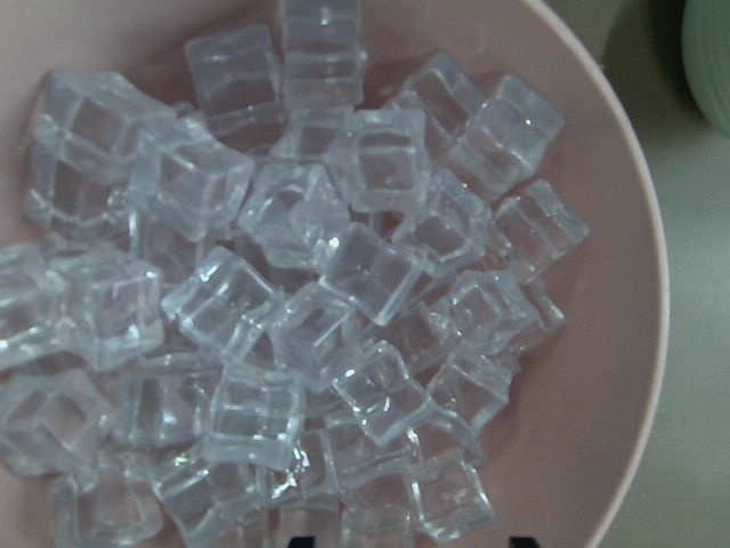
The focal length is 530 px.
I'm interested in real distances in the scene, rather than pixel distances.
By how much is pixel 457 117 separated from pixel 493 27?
26 millimetres

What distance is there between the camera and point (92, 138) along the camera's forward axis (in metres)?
0.133

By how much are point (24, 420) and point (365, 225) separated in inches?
4.06

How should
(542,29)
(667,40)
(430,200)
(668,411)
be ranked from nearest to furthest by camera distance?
(542,29)
(430,200)
(667,40)
(668,411)

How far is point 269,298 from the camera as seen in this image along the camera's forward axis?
15.0cm

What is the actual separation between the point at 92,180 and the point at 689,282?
0.949 feet

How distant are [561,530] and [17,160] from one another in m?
0.186

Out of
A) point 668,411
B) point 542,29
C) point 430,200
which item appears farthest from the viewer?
point 668,411

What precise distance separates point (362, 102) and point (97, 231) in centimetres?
8.2

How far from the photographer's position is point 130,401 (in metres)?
0.146

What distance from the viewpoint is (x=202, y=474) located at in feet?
0.507

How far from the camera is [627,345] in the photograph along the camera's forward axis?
163mm

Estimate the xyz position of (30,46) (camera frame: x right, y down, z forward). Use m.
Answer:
(-0.073, -0.049, 0.113)

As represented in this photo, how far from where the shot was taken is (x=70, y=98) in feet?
0.426

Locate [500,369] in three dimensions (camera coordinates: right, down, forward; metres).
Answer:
(0.045, 0.033, 0.179)

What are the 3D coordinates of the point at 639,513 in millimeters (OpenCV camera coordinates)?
(151, 134, 292)

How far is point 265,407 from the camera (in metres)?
0.153

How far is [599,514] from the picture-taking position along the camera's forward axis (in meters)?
0.157

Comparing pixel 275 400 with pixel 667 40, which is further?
pixel 667 40

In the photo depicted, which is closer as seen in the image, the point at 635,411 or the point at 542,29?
the point at 542,29

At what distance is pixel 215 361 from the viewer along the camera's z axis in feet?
0.487

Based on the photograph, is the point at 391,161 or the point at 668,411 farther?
the point at 668,411

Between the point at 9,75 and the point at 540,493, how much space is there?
189 mm
